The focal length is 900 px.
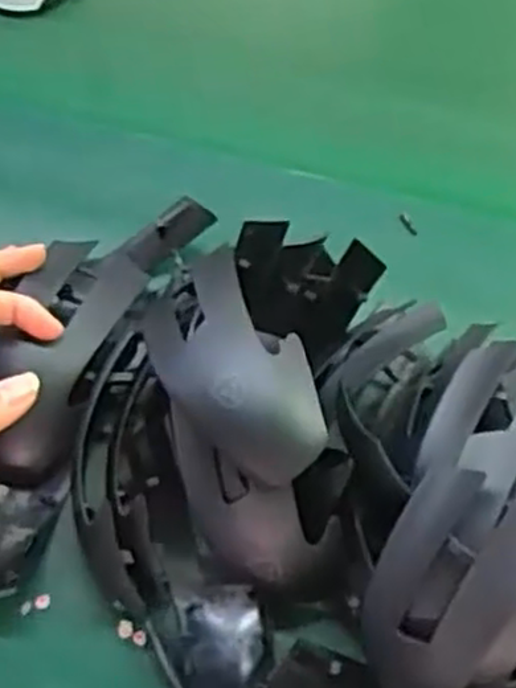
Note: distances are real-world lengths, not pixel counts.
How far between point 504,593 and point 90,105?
0.341 meters

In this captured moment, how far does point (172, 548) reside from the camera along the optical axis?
40.9cm

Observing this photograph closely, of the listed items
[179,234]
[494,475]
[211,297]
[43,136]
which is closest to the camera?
[494,475]

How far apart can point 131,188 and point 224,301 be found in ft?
0.483

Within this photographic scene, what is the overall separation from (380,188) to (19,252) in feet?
0.659

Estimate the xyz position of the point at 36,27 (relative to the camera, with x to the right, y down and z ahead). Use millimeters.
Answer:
(-135, -193, 530)

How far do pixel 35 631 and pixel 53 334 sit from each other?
127mm

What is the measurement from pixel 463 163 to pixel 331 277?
163 mm

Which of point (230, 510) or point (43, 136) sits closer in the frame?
point (230, 510)

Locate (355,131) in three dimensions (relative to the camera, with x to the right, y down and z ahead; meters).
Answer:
(0.058, -0.126, 0.529)

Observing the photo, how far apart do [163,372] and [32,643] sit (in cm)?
13.2

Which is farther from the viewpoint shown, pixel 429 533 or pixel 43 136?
pixel 43 136

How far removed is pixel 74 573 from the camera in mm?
409

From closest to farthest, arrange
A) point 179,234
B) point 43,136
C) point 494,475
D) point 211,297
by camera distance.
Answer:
point 494,475 → point 211,297 → point 179,234 → point 43,136

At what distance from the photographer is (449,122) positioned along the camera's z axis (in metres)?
0.546

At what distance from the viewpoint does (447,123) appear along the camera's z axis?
1.791 ft

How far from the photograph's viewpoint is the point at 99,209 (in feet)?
1.615

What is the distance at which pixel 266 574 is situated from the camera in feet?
1.241

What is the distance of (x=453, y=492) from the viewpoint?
34.3cm

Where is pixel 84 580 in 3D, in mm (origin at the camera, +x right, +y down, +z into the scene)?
(-77, 103, 409)

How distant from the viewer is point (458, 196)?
1.669 feet

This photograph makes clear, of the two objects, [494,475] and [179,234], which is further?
[179,234]

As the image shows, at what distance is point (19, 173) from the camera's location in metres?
0.497
